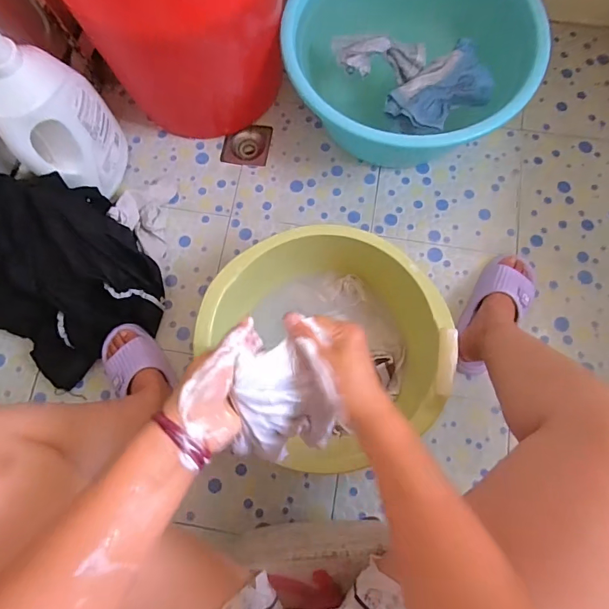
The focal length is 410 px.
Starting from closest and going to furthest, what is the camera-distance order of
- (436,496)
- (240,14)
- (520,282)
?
(436,496)
(240,14)
(520,282)

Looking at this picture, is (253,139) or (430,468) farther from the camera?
(253,139)

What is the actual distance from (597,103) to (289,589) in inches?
42.35

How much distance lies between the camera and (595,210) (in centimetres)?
83.8

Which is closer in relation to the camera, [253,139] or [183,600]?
[183,600]

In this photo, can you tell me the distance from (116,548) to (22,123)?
26.63 inches

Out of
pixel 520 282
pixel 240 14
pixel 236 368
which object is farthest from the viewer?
pixel 520 282

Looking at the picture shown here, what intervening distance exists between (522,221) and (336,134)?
16.65 inches

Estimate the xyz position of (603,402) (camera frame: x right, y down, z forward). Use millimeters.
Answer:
(287, 94, 396)

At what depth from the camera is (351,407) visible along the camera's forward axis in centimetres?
34.1

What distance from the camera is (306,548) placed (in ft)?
1.738

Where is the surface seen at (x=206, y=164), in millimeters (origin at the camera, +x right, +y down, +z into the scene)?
(-215, -306, 901)

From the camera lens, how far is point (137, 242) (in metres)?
0.832

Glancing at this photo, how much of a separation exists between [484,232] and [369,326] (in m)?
0.317

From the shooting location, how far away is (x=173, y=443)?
0.314m

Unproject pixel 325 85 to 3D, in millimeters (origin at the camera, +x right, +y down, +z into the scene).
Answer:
(43, -449, 845)

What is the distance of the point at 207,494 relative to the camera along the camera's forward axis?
2.445 feet

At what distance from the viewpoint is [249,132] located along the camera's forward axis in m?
0.914

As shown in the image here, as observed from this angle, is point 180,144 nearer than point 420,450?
No

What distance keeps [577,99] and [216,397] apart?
100.4 centimetres

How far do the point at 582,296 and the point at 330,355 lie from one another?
26.74 inches

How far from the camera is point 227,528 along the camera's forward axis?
728 millimetres

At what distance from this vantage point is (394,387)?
0.722 meters
